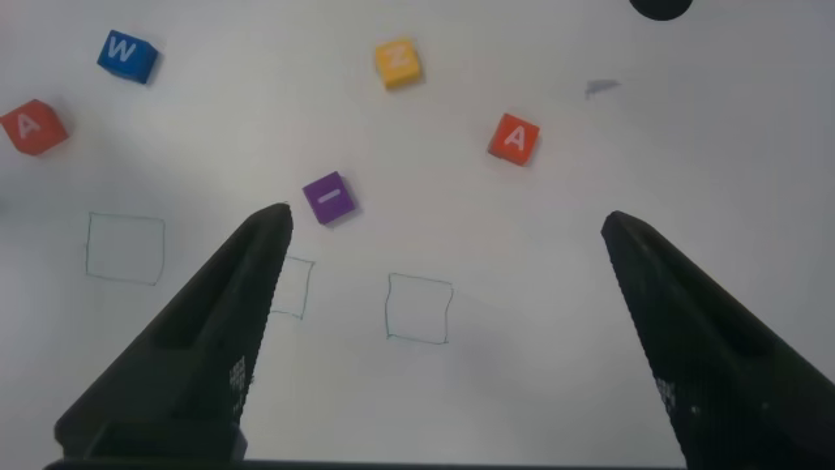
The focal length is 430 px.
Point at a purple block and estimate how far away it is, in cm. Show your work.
Pixel: (326, 193)
Edge pixels: (320, 180), (338, 217)
Apparent span = √((338 - 320)² + (217 - 180)²) = 41 px
Actual span ≈ 3.1 cm
Distance from the camera = focal length · actual span / apparent span = 430 · 3.1 / 41 = 32.5 cm
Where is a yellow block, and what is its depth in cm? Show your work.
Pixel: (398, 64)
Edge pixels: (390, 42), (404, 84)
Apparent span = √((404 - 390)² + (84 - 42)²) = 44 px
Actual span ≈ 3.4 cm
Distance from the camera = focal length · actual span / apparent span = 430 · 3.4 / 44 = 33.2 cm
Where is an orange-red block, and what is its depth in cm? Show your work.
Pixel: (514, 137)
Edge pixels: (506, 159), (523, 120)
Apparent span = √((523 - 506)² + (159 - 120)²) = 43 px
Actual span ≈ 3.2 cm
Distance from the camera = focal length · actual span / apparent span = 430 · 3.2 / 43 = 32.0 cm
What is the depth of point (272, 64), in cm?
33.7
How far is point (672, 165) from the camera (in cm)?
34.6
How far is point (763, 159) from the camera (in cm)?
35.0
